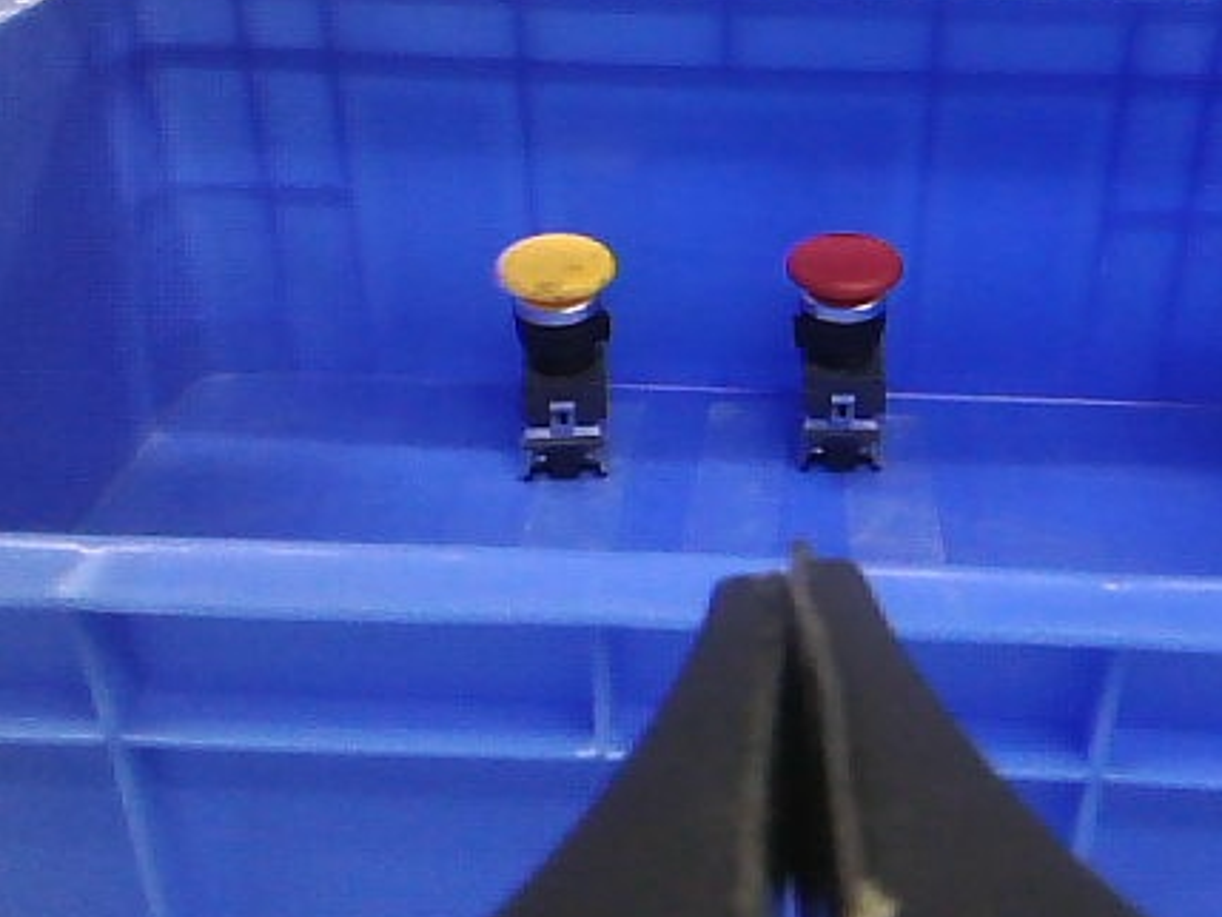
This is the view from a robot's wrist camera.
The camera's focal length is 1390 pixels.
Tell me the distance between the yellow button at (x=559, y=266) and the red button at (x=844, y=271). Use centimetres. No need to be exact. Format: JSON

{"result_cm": 9}

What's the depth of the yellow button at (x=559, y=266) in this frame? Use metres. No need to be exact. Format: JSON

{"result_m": 0.43}

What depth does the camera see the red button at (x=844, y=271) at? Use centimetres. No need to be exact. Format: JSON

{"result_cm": 43}

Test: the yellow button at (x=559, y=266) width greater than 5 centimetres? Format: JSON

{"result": false}

